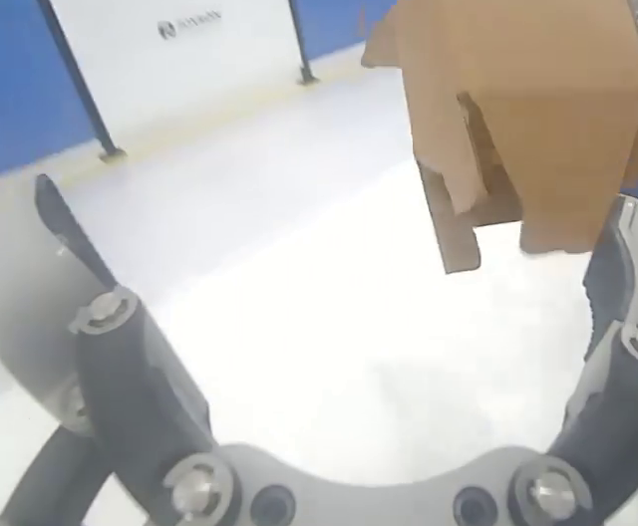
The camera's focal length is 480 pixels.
The surface at (241, 280) has a depth from the camera of 667 millimetres.
From where the picture was taken, the surface at (233, 53) is about 3127 millimetres away.
In camera coordinates, the surface at (160, 293) has a depth of 1887 millimetres.
The camera is separated from the surface at (288, 478) by 68 millimetres.
